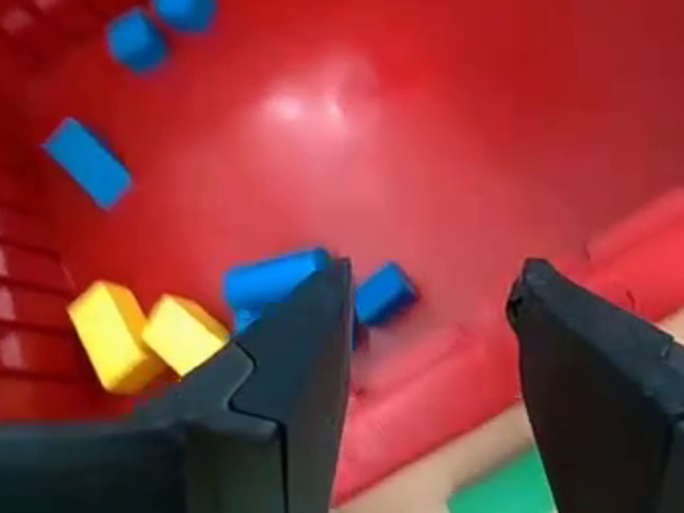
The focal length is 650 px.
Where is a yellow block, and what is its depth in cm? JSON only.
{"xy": [106, 315], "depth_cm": 40.4}
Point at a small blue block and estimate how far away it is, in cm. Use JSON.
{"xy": [181, 0], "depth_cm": 45.8}
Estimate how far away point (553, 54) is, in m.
0.389
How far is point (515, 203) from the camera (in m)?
0.369
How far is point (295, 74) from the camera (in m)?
0.448
